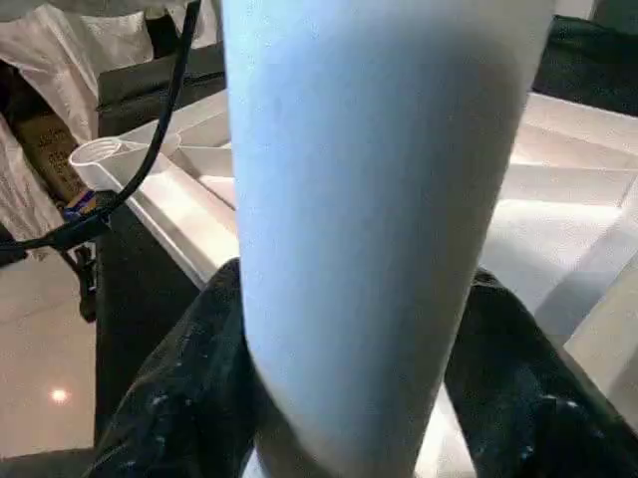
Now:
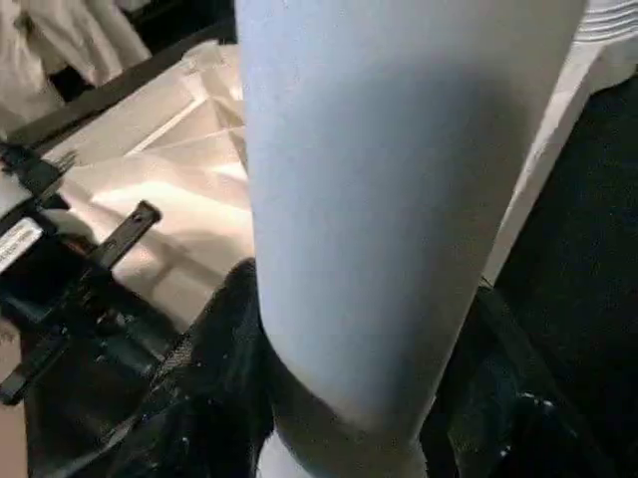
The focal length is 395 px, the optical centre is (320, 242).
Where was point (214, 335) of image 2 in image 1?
on the gripper
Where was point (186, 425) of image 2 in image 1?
on the gripper
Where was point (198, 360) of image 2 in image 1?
on the gripper
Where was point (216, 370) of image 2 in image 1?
on the gripper
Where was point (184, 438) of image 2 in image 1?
on the gripper
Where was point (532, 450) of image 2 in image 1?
on the gripper
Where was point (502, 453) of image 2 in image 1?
on the gripper
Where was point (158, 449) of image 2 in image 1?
on the gripper
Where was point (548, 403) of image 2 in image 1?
on the gripper
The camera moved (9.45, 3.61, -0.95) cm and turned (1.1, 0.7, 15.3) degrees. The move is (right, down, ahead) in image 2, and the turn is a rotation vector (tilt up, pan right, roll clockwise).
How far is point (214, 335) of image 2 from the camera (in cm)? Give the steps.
Match in image 1: it moves with the camera, so can't triangulate
Estimated depth: about 6.7 cm
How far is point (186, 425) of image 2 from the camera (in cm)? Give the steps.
Match in image 1: it moves with the camera, so can't triangulate
Estimated depth: about 5.3 cm
